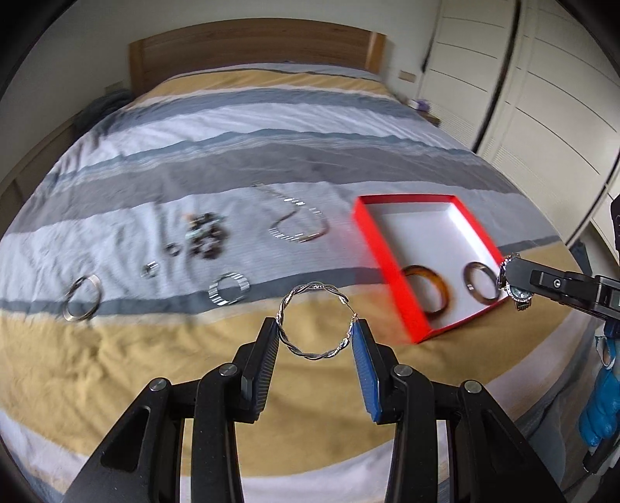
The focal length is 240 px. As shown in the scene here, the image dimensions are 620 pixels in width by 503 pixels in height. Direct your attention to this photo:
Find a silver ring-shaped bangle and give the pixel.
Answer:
[82, 298]

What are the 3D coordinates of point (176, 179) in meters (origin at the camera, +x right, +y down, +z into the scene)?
(-0.255, -0.155, 0.368)

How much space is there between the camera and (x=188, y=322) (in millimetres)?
216

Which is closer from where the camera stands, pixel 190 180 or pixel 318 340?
pixel 318 340

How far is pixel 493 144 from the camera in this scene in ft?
3.676

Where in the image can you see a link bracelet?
(229,289)

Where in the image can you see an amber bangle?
(426, 294)

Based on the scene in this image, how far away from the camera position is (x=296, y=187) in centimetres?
37.2

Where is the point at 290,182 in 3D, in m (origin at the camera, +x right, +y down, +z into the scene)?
(-0.041, -0.133, 0.378)

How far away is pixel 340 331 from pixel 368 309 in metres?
0.042

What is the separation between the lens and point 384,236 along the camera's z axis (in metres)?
0.330

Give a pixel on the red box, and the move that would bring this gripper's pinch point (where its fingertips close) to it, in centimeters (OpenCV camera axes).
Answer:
(384, 266), offset (8.3, -3.1, 14.3)

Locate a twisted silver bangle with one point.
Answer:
(315,321)

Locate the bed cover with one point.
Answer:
[116, 368]

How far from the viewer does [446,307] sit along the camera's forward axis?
0.872ft

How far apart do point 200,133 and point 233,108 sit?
255 millimetres

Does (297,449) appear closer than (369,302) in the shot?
Yes

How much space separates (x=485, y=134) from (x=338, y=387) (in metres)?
1.820

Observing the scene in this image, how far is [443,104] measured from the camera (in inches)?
55.82

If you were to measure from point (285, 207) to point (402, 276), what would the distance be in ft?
0.626

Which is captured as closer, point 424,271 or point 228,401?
point 228,401

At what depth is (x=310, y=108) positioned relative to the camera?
0.722 m

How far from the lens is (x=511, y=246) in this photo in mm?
365
